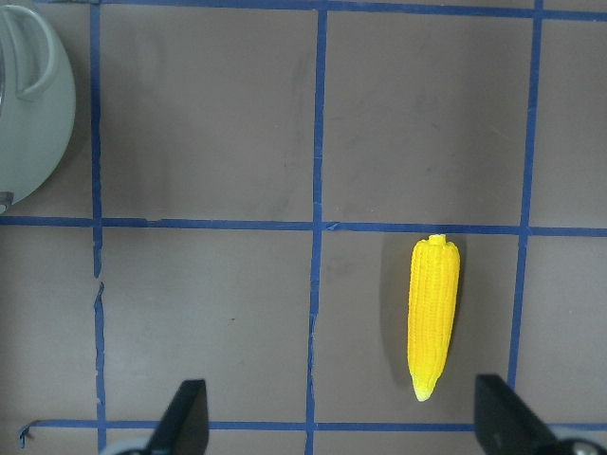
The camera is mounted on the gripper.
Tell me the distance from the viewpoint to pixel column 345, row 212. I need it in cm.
49.3
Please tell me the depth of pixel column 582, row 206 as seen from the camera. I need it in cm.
49.8
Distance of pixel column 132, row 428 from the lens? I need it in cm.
51.4
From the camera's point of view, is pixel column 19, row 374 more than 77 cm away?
no
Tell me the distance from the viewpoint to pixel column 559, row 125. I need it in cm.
48.7
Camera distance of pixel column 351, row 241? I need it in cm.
49.7
